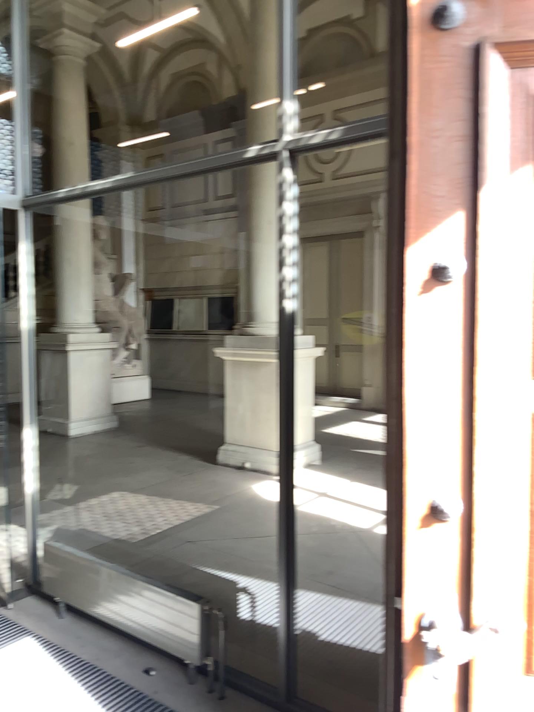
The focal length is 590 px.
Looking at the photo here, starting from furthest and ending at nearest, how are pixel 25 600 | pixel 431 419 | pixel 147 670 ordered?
pixel 25 600 → pixel 147 670 → pixel 431 419

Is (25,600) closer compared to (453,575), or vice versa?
(453,575)

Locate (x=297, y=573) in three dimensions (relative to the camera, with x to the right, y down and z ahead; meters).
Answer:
(0.20, 1.43, 3.75)

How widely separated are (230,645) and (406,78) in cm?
273

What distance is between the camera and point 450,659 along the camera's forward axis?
1228 millimetres

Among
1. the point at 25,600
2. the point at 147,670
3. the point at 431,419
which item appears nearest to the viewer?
the point at 431,419

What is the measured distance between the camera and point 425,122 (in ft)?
4.13

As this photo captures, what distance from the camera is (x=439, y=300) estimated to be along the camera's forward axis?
4.18 feet

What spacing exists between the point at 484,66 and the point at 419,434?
78 centimetres

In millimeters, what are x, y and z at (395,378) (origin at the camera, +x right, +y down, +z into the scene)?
(288, 67, 1319)

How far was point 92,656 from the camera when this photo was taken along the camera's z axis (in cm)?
284

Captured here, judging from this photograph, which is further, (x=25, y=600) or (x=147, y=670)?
(x=25, y=600)

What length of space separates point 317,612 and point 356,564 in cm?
76

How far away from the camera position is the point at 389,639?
1352mm

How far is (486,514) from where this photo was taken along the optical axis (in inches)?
50.3

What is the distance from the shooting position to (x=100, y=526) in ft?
14.9

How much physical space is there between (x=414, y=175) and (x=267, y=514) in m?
3.97

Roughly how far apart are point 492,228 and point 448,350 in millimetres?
270

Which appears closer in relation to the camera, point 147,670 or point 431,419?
point 431,419

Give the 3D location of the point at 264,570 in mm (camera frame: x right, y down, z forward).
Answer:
(-11, 1432, 3811)

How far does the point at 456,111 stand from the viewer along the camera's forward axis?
4.07 ft

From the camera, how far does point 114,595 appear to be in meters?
2.86

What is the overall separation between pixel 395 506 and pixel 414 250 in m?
0.57
